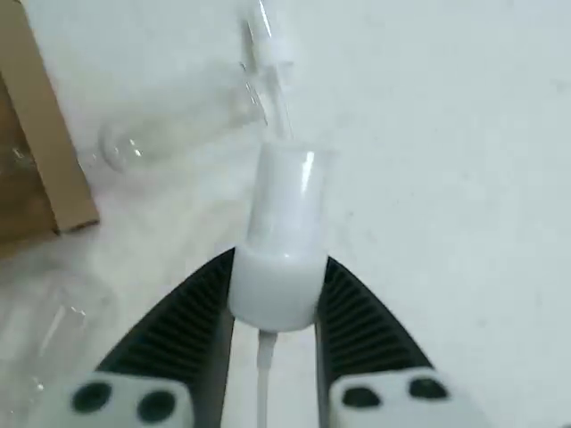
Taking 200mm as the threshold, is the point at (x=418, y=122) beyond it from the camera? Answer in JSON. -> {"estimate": true}
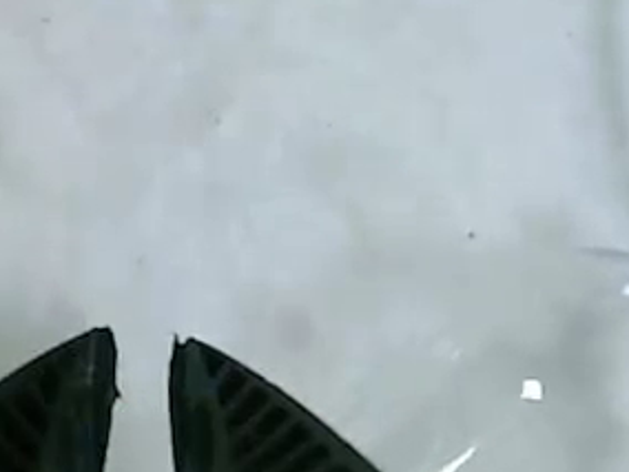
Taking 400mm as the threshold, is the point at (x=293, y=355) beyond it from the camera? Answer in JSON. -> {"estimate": false}
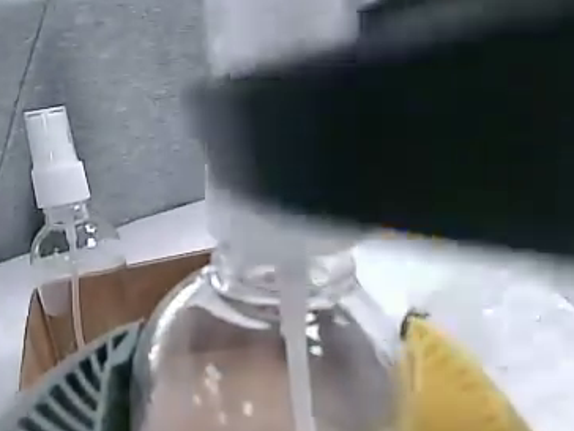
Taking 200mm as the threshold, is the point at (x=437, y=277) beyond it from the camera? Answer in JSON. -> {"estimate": true}
